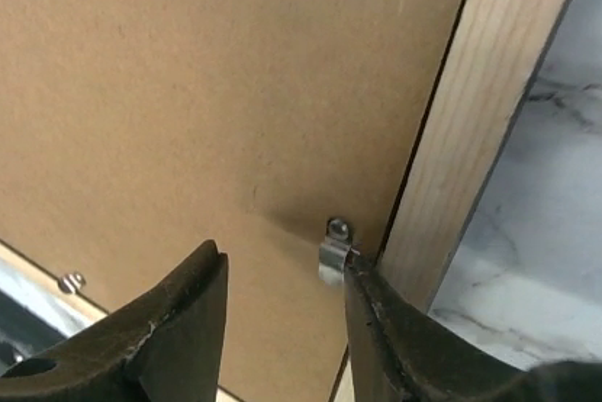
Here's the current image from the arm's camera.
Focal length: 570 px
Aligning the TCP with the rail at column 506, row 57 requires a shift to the right.
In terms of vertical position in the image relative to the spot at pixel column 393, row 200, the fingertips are further down.
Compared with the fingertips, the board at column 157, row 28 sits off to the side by 1.3 inches left.
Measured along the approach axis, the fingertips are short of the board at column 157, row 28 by 1.9 inches.
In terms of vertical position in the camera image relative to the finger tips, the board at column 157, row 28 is further up.
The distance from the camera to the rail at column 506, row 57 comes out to 4.0 inches.
